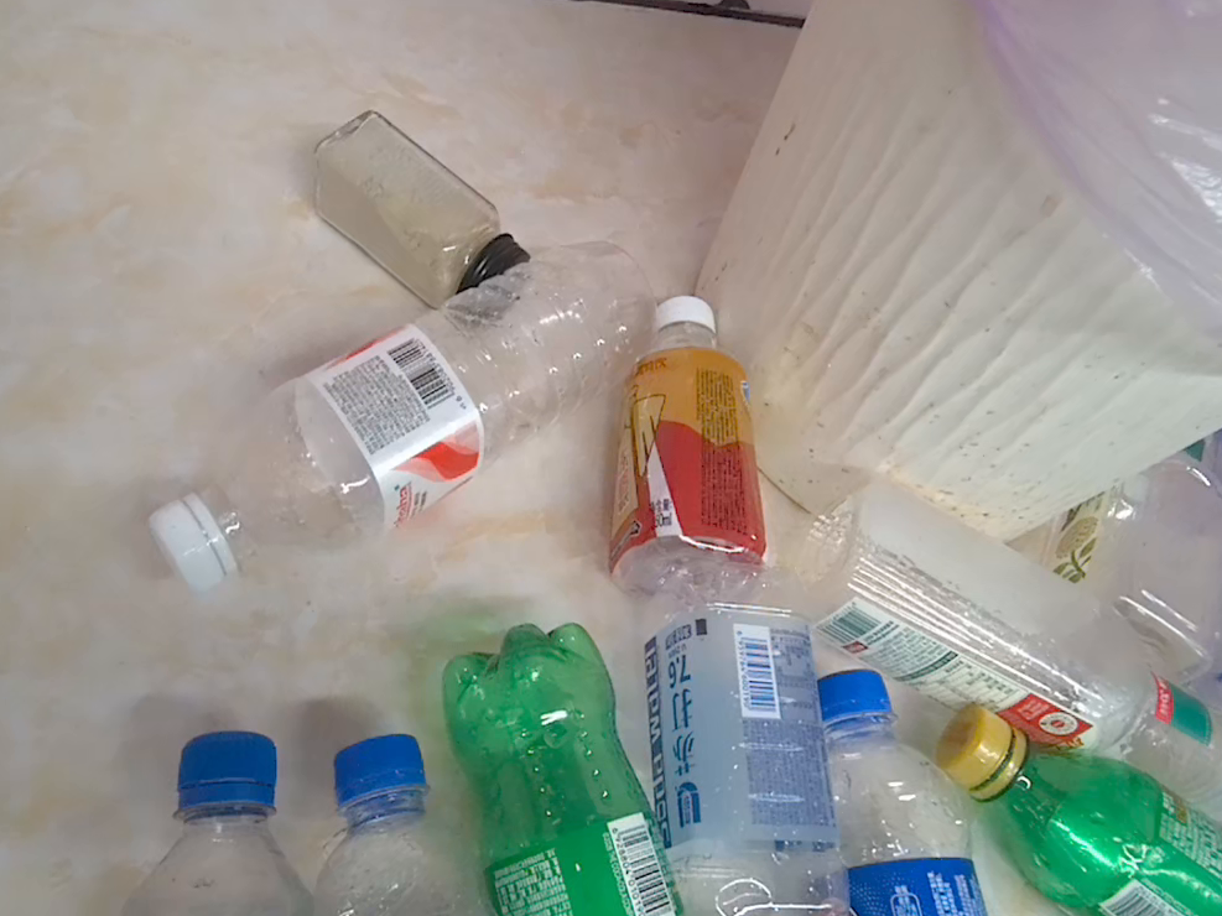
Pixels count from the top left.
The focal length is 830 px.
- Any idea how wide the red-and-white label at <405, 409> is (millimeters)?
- 45 mm
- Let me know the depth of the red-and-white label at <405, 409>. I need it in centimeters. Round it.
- 31 cm
